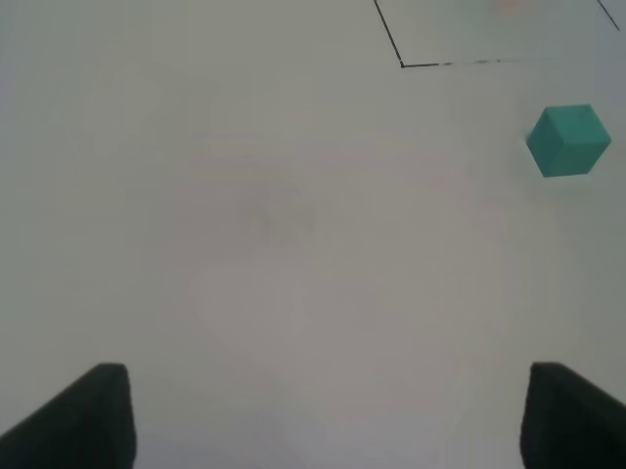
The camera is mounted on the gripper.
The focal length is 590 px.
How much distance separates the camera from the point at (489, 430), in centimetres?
Maybe 11.0 centimetres.
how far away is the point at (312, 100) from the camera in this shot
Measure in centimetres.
It's about 50.5 centimetres away.
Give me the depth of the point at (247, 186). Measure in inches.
The point at (247, 186) sits about 17.5 inches away.
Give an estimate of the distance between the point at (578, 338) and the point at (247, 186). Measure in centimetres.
The distance is about 25.3 centimetres.
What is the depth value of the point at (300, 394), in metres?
Approximately 0.354 metres.
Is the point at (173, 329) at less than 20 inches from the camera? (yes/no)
yes
